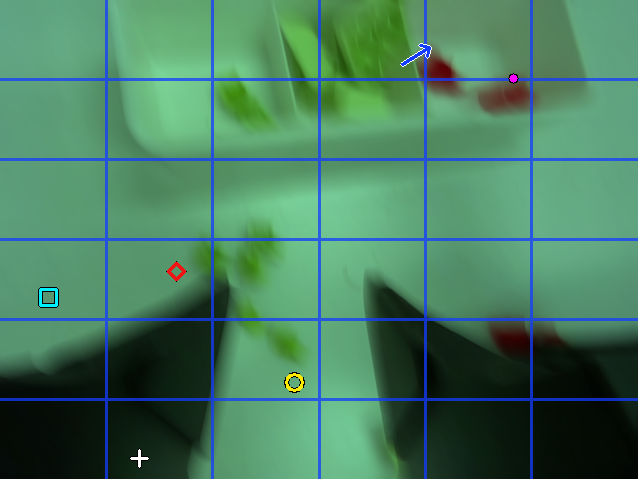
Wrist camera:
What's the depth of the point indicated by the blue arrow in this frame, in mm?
304
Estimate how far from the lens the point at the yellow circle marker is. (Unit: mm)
248
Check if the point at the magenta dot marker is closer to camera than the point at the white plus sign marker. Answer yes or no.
No.
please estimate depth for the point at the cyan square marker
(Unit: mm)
222
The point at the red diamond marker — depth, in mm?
241
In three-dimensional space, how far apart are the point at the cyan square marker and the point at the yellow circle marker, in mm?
154
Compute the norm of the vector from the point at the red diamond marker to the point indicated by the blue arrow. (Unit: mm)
253
